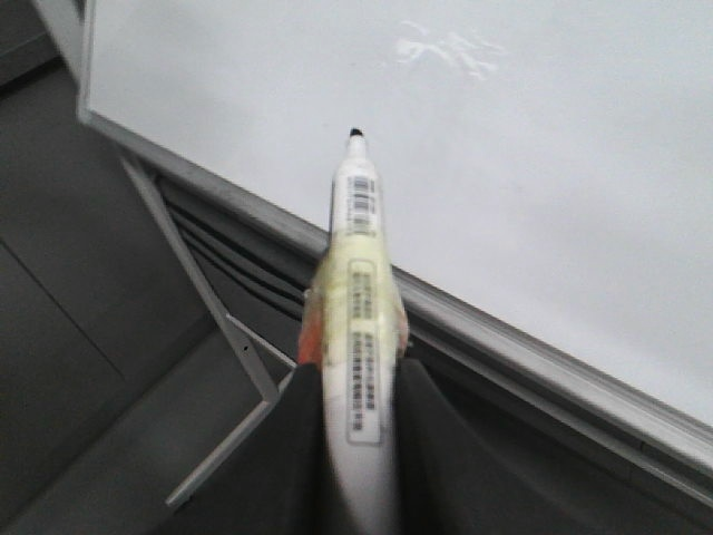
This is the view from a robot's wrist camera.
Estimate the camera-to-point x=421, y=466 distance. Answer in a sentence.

Point x=421, y=466 sits 8.0 cm from the camera.

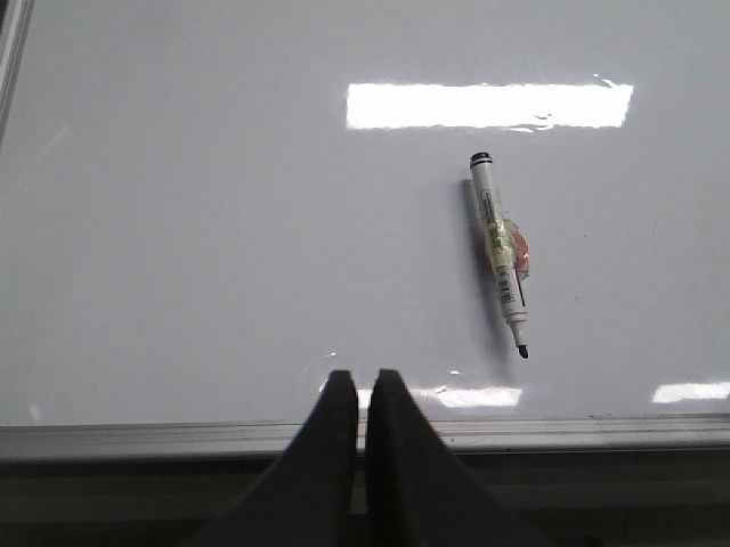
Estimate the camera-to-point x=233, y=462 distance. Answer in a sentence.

Point x=233, y=462 sits 32.3 cm from the camera.

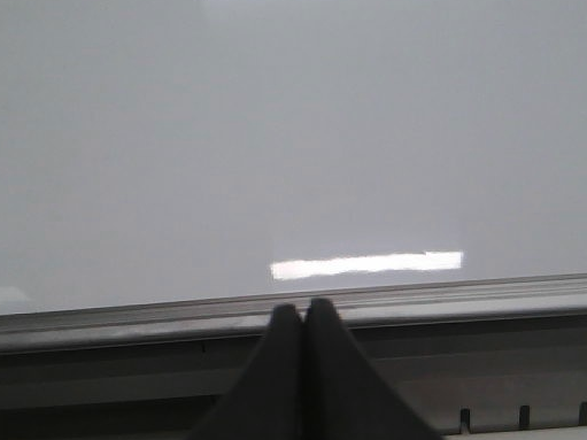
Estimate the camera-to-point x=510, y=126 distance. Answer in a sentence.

Point x=510, y=126 sits 30.6 cm from the camera.

